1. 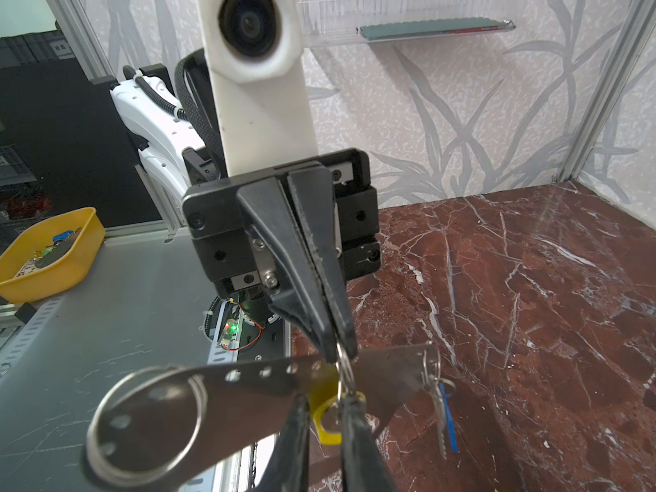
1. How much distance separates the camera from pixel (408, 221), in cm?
64.0
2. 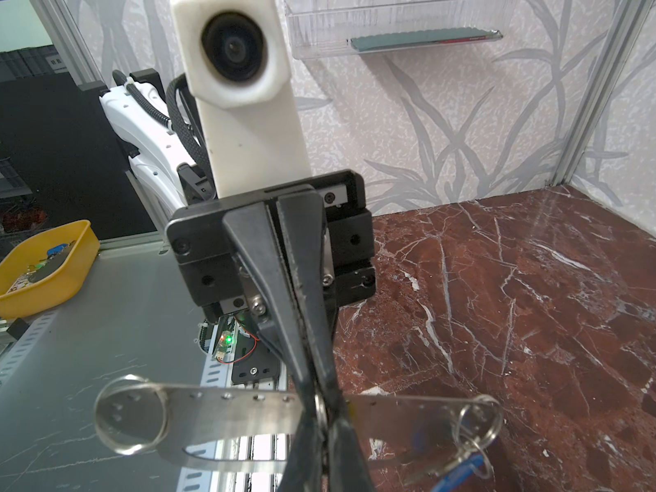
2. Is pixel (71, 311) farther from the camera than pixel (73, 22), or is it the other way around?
pixel (71, 311)
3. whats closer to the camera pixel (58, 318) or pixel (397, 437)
pixel (397, 437)
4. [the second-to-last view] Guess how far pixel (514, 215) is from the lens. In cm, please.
61.8
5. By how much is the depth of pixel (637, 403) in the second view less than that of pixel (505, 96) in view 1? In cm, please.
28.3
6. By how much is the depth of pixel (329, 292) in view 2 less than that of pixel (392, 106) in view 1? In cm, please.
47.2
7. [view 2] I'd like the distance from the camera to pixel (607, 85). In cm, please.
60.6
